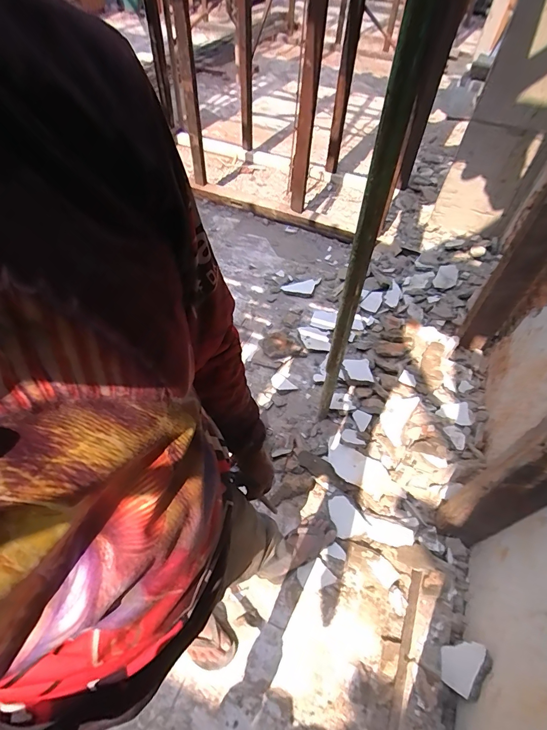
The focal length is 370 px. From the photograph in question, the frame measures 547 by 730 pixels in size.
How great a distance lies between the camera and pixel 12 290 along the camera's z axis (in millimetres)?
159

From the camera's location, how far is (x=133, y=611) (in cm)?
26.8

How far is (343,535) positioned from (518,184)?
185.8 cm

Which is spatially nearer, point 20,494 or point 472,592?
point 20,494

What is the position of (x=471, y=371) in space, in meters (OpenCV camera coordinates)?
(0.794, 0.027, 1.501)

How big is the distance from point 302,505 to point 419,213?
184.3 centimetres

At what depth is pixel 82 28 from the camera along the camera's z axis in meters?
0.177

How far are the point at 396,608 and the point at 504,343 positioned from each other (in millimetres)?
1040

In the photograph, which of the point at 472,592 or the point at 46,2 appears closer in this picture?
the point at 46,2

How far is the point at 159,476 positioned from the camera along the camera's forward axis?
0.263 m

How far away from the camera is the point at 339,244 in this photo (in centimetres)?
210.8

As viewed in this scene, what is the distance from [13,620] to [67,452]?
0.106 metres

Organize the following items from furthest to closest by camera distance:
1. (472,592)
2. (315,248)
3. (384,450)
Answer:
1. (315,248)
2. (384,450)
3. (472,592)

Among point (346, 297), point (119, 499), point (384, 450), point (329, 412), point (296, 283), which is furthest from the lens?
point (296, 283)

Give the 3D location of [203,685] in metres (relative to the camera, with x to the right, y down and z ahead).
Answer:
(-0.181, 0.834, 0.973)

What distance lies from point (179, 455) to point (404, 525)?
110.1cm

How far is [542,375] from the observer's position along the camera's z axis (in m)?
1.049

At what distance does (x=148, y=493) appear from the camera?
0.841 feet

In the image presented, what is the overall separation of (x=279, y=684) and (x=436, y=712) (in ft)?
1.262

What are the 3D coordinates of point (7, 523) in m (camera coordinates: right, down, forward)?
(-0.129, 0.077, 0.182)

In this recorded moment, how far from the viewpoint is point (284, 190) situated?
2.421 metres

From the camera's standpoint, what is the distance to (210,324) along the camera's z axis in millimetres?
357

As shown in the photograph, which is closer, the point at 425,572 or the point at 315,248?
the point at 425,572
